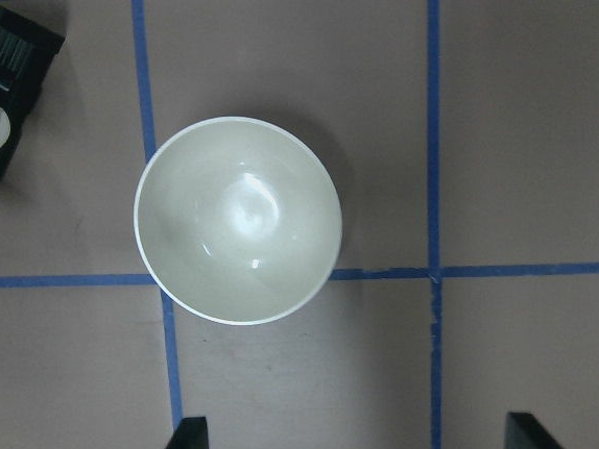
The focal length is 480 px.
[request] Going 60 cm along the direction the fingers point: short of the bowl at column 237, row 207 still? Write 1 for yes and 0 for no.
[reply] 0
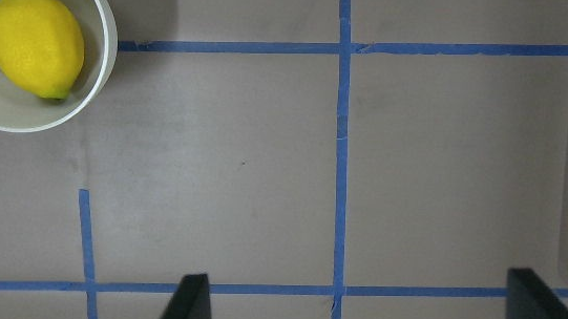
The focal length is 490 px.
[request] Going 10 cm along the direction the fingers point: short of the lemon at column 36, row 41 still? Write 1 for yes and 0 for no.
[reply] 1
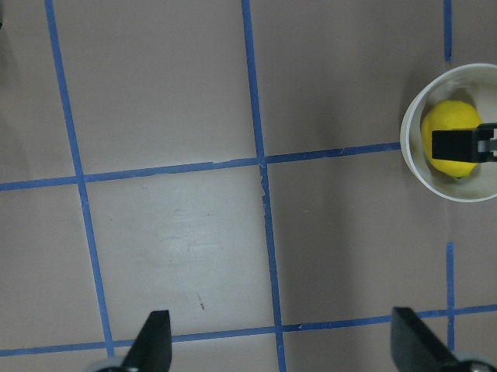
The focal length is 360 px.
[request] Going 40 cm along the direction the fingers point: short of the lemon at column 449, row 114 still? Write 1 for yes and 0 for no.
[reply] 0
